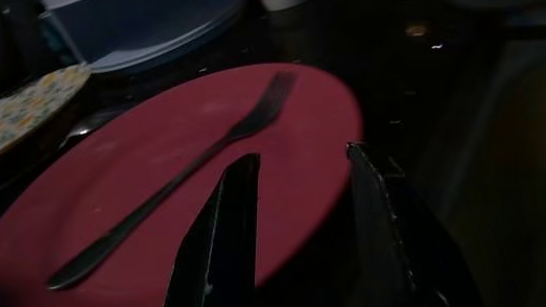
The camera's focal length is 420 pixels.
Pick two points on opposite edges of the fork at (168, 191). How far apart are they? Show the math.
Real size ≈ 16.8 cm
Edges: (61, 289), (294, 79)
Size in the image = √((294 − 61)² + (289 − 79)²) = 314 px
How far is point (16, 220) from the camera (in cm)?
24.4
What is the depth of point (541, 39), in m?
0.28
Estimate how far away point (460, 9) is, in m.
0.31
